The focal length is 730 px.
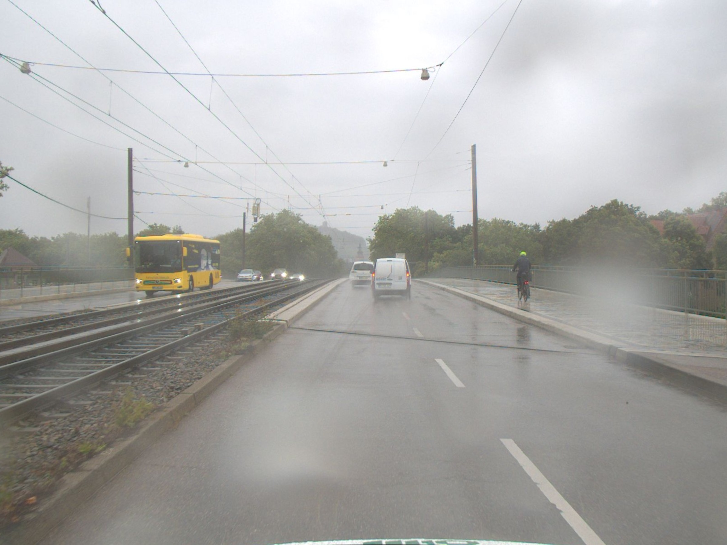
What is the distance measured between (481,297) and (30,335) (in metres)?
19.6

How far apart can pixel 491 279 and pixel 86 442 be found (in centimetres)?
5008

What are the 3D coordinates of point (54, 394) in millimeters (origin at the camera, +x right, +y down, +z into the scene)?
(-3914, 1477, 9411)

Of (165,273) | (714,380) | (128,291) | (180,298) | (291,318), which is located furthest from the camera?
(128,291)

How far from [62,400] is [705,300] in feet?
56.2

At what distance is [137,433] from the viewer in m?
6.40

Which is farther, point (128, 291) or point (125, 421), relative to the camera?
point (128, 291)

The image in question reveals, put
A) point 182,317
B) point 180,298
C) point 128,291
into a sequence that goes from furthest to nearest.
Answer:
point 128,291 > point 180,298 > point 182,317

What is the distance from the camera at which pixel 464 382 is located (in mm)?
10143

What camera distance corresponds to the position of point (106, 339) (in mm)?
15090

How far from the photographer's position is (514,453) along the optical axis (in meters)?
6.27

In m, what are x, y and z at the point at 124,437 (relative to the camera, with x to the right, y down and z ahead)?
(-2.01, 1.32, 6.23)

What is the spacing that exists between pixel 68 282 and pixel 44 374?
42709 mm

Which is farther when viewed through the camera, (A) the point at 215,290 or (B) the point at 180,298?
(A) the point at 215,290

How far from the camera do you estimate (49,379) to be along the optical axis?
409 inches

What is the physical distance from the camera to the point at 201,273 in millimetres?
43734

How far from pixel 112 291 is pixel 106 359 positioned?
114 ft

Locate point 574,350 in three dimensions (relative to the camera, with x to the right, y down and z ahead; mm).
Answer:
(4039, 1422, 13949)

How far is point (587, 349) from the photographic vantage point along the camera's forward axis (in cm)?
1416

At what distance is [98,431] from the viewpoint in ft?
21.9

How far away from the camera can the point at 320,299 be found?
30612mm

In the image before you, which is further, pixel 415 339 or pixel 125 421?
pixel 415 339

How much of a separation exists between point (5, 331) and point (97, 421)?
1070 centimetres
